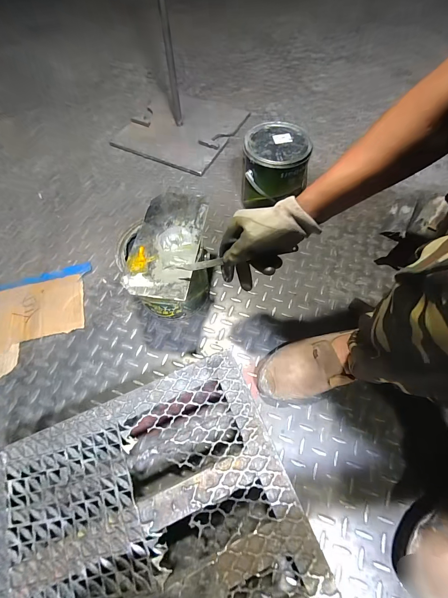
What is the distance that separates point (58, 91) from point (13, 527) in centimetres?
128.6

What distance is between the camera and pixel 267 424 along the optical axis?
497 millimetres

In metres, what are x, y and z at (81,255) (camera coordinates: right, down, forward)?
(-0.361, -0.110, 0.691)

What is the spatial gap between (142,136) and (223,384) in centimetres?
83.8

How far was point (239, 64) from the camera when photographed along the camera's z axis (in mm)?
1128

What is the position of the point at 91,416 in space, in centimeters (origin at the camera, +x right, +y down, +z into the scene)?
(-20.4, 18.2, 42.0)

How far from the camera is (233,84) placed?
1.048 m

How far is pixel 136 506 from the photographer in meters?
0.364

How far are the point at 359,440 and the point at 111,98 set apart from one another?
1.288 meters

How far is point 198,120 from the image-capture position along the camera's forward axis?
0.900m

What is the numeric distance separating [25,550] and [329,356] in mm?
513

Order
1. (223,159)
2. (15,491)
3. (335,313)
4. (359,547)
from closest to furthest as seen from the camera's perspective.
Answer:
(15,491) → (359,547) → (335,313) → (223,159)

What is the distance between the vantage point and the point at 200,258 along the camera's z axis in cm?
48.5

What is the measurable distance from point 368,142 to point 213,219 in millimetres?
469

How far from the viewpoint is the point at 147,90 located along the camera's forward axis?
1.024 metres

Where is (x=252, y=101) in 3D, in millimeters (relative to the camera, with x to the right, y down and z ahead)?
(105, -731, 1009)

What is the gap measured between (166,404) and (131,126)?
905mm

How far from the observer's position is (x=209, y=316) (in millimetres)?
605

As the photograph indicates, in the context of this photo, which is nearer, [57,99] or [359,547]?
[359,547]

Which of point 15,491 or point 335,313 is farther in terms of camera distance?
point 335,313

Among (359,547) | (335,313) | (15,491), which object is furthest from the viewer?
(335,313)

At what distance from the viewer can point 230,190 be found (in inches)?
31.26

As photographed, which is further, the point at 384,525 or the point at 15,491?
the point at 384,525
